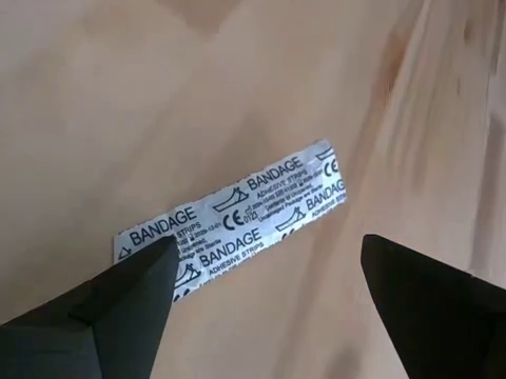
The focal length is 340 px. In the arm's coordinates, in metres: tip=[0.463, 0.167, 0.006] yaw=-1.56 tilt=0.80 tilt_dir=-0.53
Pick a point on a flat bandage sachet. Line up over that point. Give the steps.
Flat bandage sachet: pixel (235, 214)
Spot straight below the gripper: (260, 250)
Gap right in the image ~ -0.010 m
Gap up in the image ~ 0.011 m
Image right, in the arm's axes = (cos(yaw), sin(yaw)) = (cos(-1.56), sin(-1.56)) = (0.011, -1.000)
Image up, in the arm's axes = (-sin(yaw), cos(yaw)) = (1.000, 0.011)
Move = gap right * image right + gap up * image up = -0.010 * (0.011, -1.000) + 0.011 * (1.000, 0.011) = (0.011, 0.010) m
Target = tip + move = (0.463, 0.167) + (0.011, 0.010) = (0.474, 0.177) m
Distance to move = sqrt(0.011**2 + 0.010**2) = 0.015 m
Already lined up (within 0.02 m)? 0.015 < 0.02, so yes
